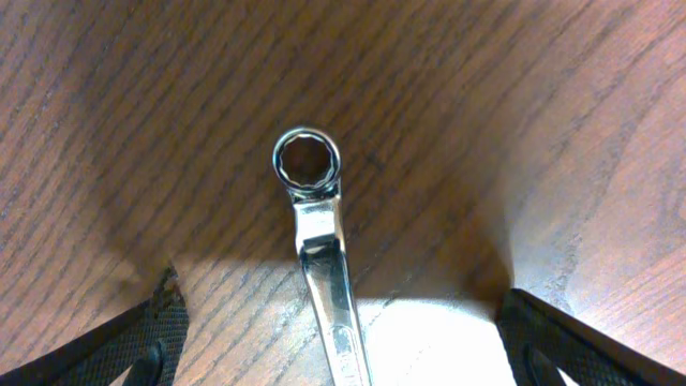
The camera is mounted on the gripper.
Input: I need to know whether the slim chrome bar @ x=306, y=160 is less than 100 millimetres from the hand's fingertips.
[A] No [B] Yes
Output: B
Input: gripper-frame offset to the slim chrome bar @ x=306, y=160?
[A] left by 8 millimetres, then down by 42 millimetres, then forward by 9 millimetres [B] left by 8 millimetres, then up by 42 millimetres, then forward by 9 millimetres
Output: B
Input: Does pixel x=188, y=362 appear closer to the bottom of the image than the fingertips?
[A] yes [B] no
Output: A
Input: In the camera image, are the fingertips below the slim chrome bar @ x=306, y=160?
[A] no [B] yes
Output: B
